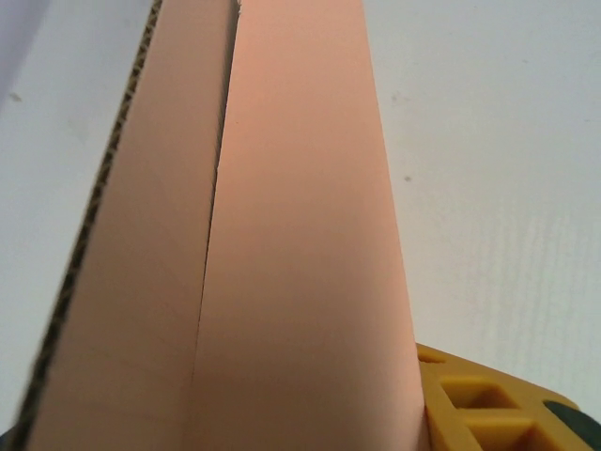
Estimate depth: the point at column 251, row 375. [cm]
approximately 6.5 centimetres
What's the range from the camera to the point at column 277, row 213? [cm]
approximately 7.7 centimetres
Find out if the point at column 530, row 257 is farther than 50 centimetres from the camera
no
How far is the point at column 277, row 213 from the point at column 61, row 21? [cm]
approximately 51.4 centimetres
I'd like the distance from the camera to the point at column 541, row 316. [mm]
approximately 177 millimetres
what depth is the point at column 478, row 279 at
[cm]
approximately 19.3 centimetres
